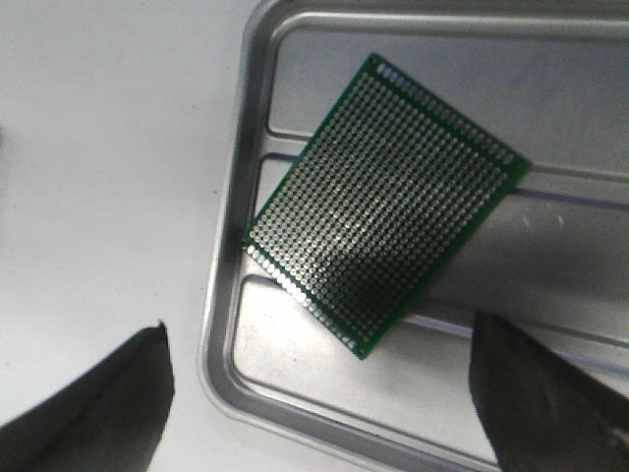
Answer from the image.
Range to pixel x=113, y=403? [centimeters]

8.7

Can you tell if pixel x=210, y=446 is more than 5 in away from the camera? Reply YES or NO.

YES.

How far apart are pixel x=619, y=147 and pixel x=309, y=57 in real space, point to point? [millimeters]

98

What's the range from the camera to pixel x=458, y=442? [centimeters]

15.0

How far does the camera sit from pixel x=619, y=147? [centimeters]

13.4

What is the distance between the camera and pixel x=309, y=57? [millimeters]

166

